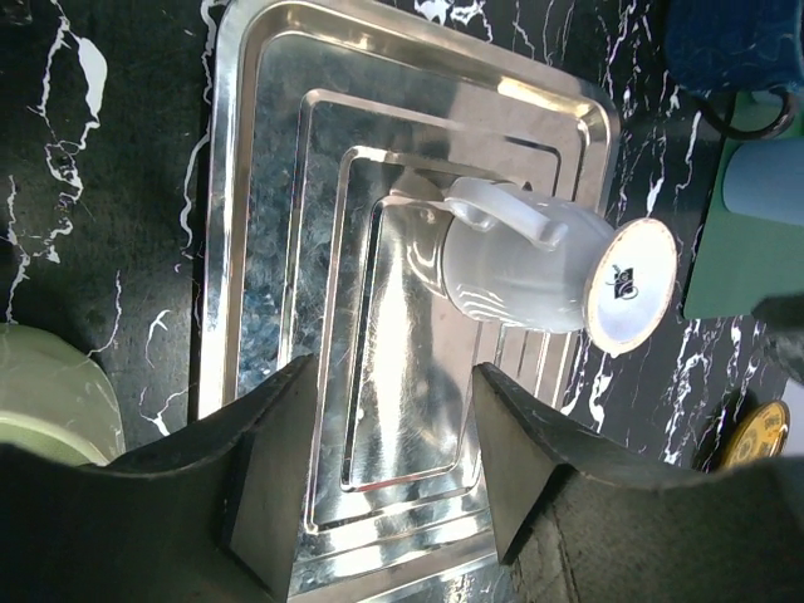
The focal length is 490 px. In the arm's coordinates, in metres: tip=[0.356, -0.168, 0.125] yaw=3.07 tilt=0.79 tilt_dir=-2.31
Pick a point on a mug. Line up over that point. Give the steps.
Mug: pixel (724, 44)
Going straight down, the gripper lands at: (278, 292)
Gap right in the picture ≈ 0.280 m
Gap up in the picture ≈ 0.138 m
Picture right, in the arm's axes = (cos(yaw), sin(yaw)) = (cos(3.07), sin(3.07)) = (-0.997, 0.072)
Picture up, in the arm's axes = (-sin(yaw), cos(yaw)) = (-0.072, -0.997)
Move = gap right × picture right + gap up × picture up = 0.280 × (-0.997, 0.072) + 0.138 × (-0.072, -0.997) = (-0.289, -0.117) m
Goal = tip + move = (0.356, -0.168) + (-0.289, -0.117) = (0.067, -0.285) m
Distance to move = √((-0.289)² + (-0.117)²) = 0.312 m
Already lined up (within 0.02 m)? 0.312 ≥ 0.02, so no
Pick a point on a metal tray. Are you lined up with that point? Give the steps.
Metal tray: pixel (353, 107)
Going straight down, the gripper lands at: (278, 292)
Gap right in the picture ≈ 0.041 m
Gap up in the picture ≈ 0.087 m
Picture right, in the arm's axes = (cos(yaw), sin(yaw)) = (cos(3.07), sin(3.07)) = (-0.997, 0.072)
Picture up, in the arm's axes = (-sin(yaw), cos(yaw)) = (-0.072, -0.997)
Move = gap right × picture right + gap up × picture up = 0.041 × (-0.997, 0.072) + 0.087 × (-0.072, -0.997) = (-0.047, -0.084) m
Goal = tip + move = (0.356, -0.168) + (-0.047, -0.084) = (0.309, -0.252) m
Distance to move = √((-0.047)² + (-0.084)²) = 0.096 m
Lined up (within 0.02 m)? 0.096 ≥ 0.02, so no
